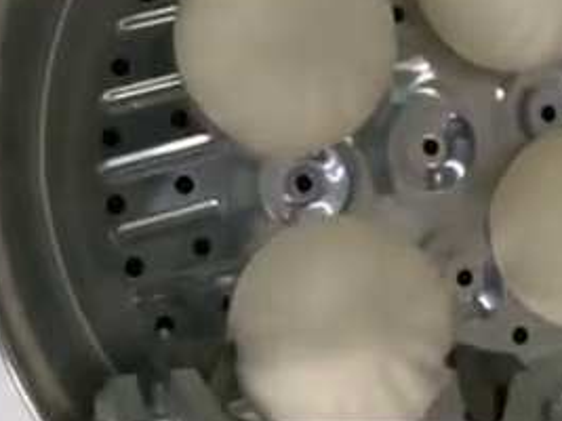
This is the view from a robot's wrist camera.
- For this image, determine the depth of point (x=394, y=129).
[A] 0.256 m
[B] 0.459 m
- A
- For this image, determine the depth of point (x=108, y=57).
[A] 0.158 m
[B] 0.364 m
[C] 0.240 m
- C
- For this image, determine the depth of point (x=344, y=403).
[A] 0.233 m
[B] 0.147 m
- A
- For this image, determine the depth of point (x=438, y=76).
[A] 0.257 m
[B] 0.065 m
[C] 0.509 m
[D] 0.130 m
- A
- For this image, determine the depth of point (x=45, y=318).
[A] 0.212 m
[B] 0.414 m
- A
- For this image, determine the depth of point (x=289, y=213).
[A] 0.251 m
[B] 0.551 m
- A
